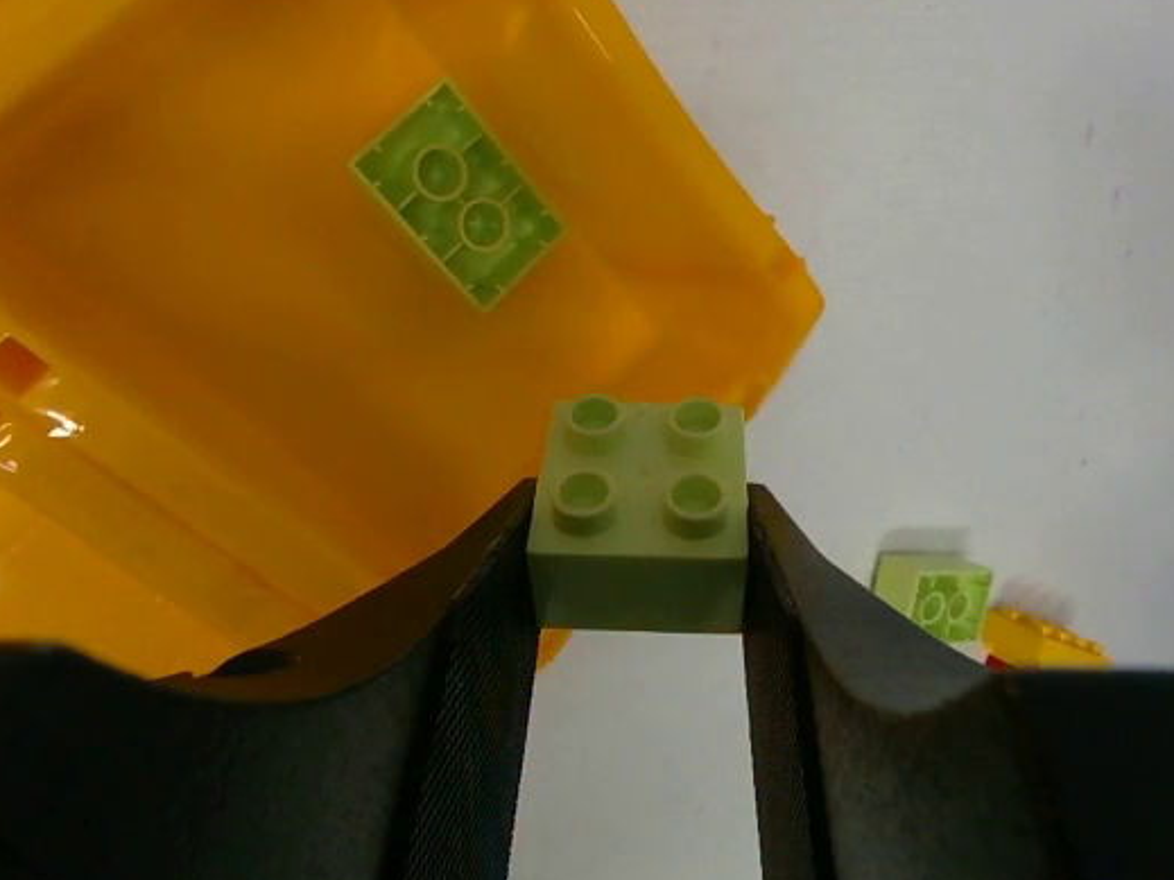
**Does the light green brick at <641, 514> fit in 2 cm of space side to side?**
No.

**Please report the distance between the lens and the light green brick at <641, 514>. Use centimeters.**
13.0 cm from the camera.

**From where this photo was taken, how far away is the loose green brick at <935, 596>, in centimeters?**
It's about 35.0 cm away.

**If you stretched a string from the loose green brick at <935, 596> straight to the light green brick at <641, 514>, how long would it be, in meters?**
roughly 0.252 m

